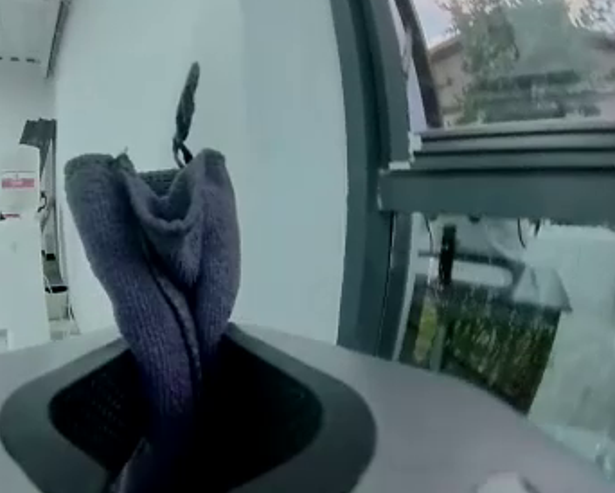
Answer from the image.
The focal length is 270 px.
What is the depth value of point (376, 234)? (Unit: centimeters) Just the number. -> 51.4
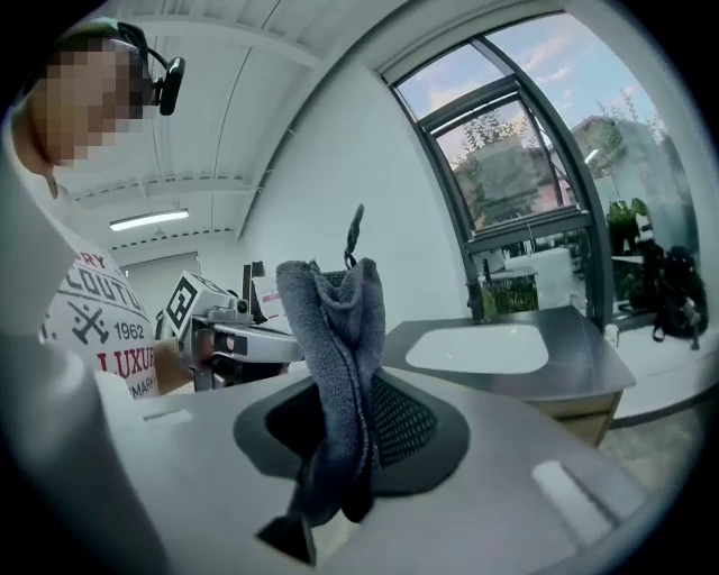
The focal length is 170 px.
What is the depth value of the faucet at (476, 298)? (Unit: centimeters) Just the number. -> 60.6
